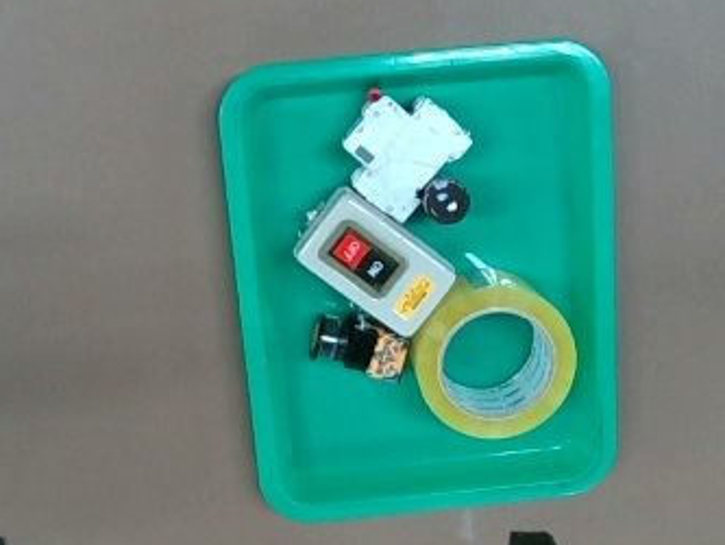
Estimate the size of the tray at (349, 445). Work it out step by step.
Actual size ~ 33.1 cm
Opposite edges: (409, 52), (448, 506)
Apparent size = sqrt((448 - 409)**2 + (506 - 52)**2) = 456 px
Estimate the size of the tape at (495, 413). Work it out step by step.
Actual size ~ 11.0 cm
Opposite edges: (445, 424), (544, 299)
Apparent size = sqrt((544 - 445)**2 + (424 - 299)**2) = 159 px
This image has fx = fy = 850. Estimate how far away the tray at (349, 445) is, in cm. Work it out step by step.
Depth = focal length * actual size / apparent size = 850 * 33.1 / 456 = 61.7 cm
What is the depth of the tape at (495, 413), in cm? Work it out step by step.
Depth = focal length * actual size / apparent size = 850 * 11.0 / 159 = 58.8 cm
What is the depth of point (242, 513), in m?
0.65
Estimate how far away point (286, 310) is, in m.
0.61
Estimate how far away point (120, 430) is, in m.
0.63
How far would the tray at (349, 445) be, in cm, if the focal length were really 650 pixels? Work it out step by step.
Depth = focal length * actual size / apparent size = 650 * 33.1 / 456 = 47.2 cm
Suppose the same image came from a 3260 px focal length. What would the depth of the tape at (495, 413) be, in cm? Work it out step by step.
Depth = focal length * actual size / apparent size = 3260 * 11.0 / 159 = 225.5 cm
